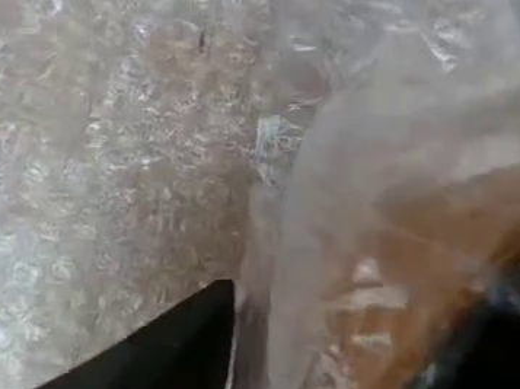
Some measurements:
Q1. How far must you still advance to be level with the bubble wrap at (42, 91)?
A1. 30 mm

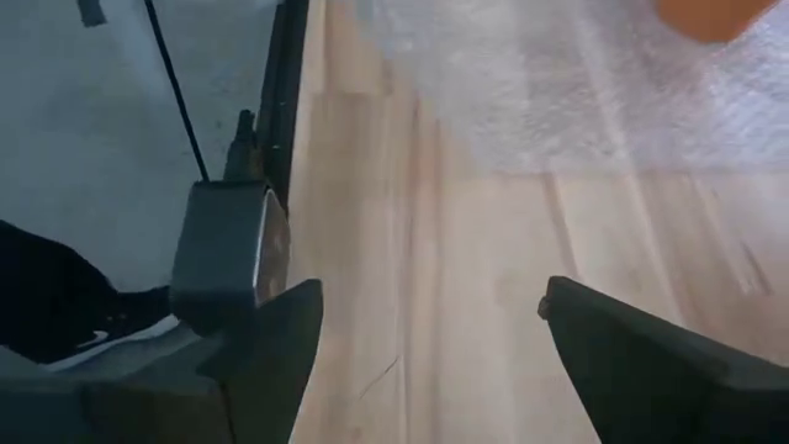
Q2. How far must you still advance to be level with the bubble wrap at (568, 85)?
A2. 173 mm

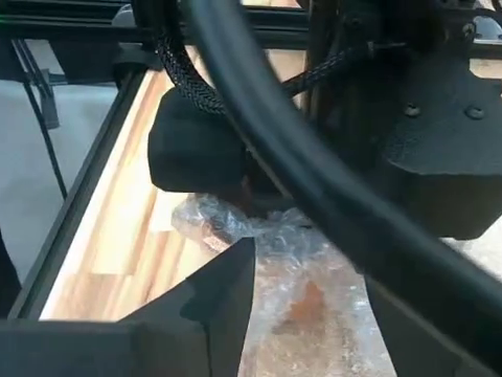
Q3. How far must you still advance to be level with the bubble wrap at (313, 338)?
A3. 76 mm

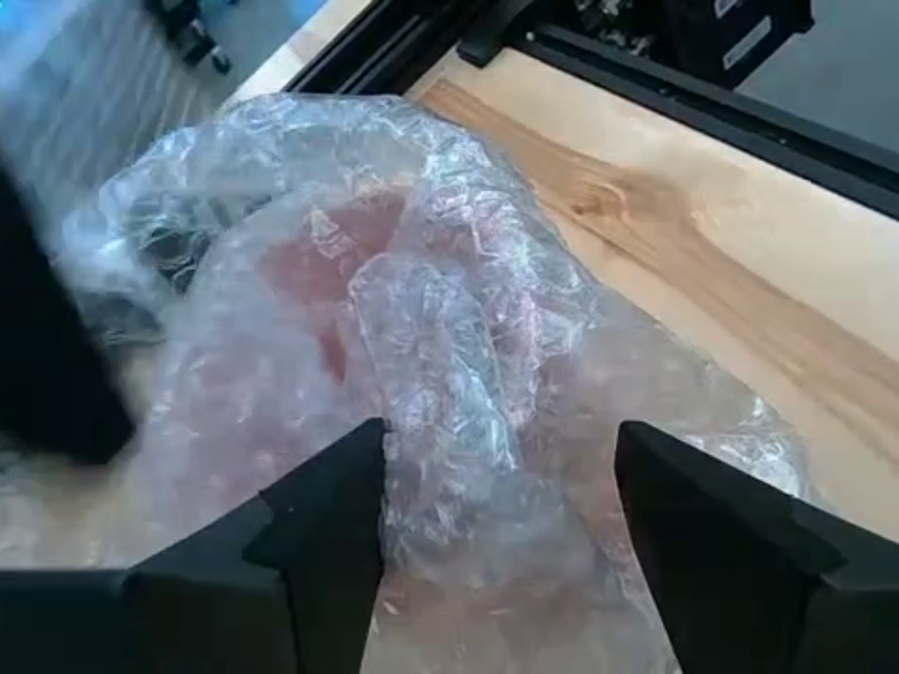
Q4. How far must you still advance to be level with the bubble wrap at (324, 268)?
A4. 33 mm

